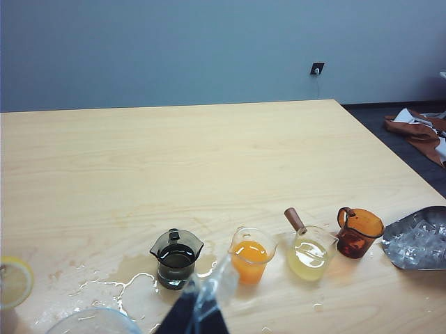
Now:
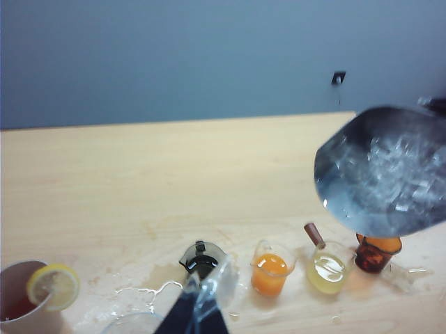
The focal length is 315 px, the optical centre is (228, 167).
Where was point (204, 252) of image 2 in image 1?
[178, 241]
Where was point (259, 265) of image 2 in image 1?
[237, 253]
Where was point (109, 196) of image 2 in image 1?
[73, 184]
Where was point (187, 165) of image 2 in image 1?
[161, 151]
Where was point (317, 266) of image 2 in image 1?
[298, 252]
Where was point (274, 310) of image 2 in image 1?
[253, 299]
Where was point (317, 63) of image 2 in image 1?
[296, 52]
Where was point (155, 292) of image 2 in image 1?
[124, 285]
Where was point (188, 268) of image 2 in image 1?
[160, 258]
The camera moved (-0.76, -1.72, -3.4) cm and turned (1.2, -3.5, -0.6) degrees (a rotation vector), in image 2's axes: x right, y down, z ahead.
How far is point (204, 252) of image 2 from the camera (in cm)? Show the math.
Same point in image 1: (178, 241)
Lens distortion: small
With the camera's turn undone = (178, 241) rotated by (-1.2, 3.5, 0.6) degrees = (197, 247)
Shift in x = 197 - 204 = -7 px, too small to triangulate
Depth by eye: about 45.9 cm
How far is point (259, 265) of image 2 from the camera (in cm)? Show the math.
Same point in image 1: (237, 253)
Lens distortion: small
With the camera's turn undone = (237, 253) rotated by (-1.2, 3.5, 0.6) degrees = (255, 261)
Shift in x = 255 - 259 = -4 px, too small to triangulate
Depth by eye: about 46.1 cm
